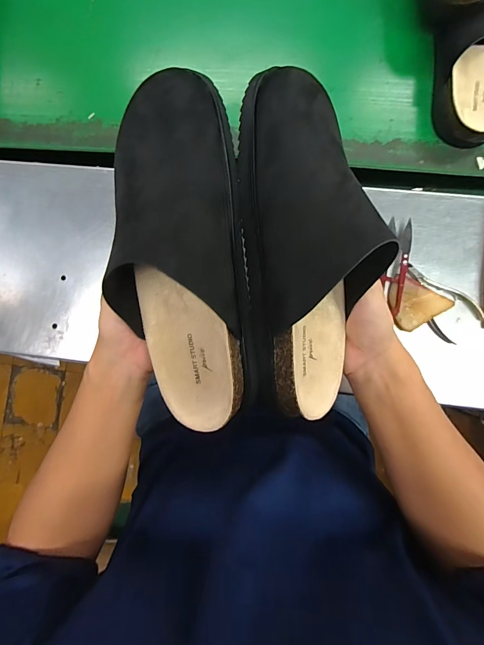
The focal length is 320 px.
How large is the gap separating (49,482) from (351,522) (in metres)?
0.253

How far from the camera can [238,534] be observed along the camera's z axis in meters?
0.261

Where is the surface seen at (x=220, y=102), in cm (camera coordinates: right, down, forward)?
(-1.7, -16.7, 21.1)

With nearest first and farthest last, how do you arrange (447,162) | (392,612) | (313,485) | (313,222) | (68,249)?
(313,222) < (392,612) < (313,485) < (68,249) < (447,162)

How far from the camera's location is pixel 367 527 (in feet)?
0.986

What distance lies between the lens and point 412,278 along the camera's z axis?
1.288 ft

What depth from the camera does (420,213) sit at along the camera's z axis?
0.389 meters

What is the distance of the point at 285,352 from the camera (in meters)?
0.238

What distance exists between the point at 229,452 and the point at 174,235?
9.63 inches

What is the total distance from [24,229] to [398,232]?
47.1 cm

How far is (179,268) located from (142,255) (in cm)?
2.3

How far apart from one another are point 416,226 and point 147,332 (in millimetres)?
339

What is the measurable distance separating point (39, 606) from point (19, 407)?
46.48 inches

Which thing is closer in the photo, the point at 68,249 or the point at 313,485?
the point at 313,485

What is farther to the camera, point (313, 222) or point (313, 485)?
point (313, 485)

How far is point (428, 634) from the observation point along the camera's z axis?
0.216 m

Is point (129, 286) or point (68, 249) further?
point (68, 249)

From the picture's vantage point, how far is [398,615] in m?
0.225

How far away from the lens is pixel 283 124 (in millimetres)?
201

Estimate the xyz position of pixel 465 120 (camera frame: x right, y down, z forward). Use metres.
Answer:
(0.264, -0.247, 0.374)

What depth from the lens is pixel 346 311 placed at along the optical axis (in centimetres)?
28.9

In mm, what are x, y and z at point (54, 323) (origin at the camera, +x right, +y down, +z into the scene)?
(-234, -2, 371)

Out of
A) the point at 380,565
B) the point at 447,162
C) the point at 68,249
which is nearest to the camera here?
the point at 380,565
